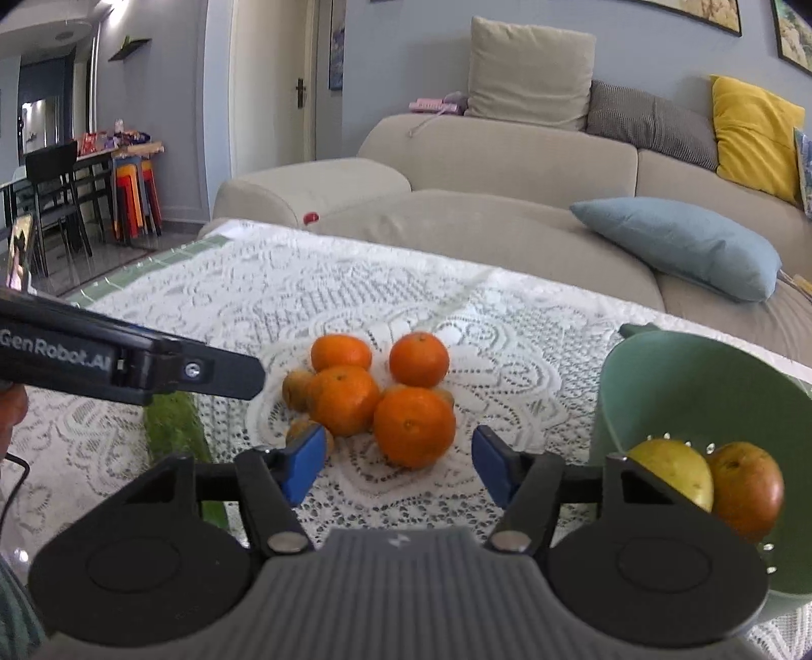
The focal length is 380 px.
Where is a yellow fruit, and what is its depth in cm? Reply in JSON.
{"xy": [294, 386], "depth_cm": 24.7}
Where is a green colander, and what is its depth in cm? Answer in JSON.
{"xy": [700, 390], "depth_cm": 20.1}
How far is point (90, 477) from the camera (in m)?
0.18
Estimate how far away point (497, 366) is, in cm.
31.2
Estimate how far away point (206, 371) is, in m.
0.12
